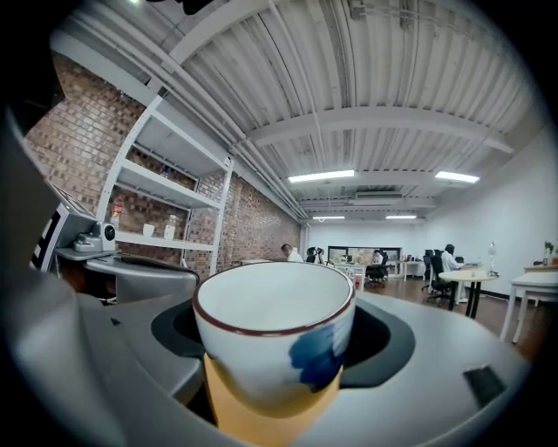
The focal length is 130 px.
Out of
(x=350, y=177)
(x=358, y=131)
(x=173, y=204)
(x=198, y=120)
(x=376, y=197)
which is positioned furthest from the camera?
(x=376, y=197)

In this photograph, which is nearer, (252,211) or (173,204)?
(173,204)

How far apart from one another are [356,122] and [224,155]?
192.9cm

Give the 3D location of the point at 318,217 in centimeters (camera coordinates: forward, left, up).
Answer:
(454.9, -140.2, 21.8)

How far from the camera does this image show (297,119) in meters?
1.518

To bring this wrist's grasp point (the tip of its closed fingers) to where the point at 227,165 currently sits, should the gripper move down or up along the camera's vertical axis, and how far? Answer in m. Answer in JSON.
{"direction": "up", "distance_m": 0.647}

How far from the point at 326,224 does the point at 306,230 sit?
30.84 inches

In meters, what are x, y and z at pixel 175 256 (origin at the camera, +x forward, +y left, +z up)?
(1.279, 1.198, -0.374)

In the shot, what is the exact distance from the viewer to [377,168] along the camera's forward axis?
7.644ft

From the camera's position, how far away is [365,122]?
1.194 m

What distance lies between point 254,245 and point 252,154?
1.784 m

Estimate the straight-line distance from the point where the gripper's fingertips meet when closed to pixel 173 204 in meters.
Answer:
1.618

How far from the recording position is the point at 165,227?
117.6 centimetres

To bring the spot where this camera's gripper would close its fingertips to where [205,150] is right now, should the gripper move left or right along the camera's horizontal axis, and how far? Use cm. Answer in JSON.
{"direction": "left", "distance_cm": 63.3}

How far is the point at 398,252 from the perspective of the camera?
3.638 meters

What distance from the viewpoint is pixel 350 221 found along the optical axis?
4.345 meters

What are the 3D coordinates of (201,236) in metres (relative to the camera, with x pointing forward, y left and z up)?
(1.618, 1.035, -0.163)

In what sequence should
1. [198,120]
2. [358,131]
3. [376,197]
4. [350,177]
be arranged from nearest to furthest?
[198,120] < [358,131] < [350,177] < [376,197]

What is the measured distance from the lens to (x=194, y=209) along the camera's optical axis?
150.6 cm

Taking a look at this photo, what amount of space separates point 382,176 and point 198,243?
3.607 metres

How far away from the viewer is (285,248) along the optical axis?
2.313m

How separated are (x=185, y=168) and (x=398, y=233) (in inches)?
231.63

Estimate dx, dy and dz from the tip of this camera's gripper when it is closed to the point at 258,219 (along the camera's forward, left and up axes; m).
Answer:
(2.775, 0.447, 0.150)

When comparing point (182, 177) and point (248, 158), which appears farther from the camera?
point (248, 158)

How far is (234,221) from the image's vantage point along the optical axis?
2.198 metres

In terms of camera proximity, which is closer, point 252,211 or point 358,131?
point 358,131

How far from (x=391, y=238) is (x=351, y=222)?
1.582 m
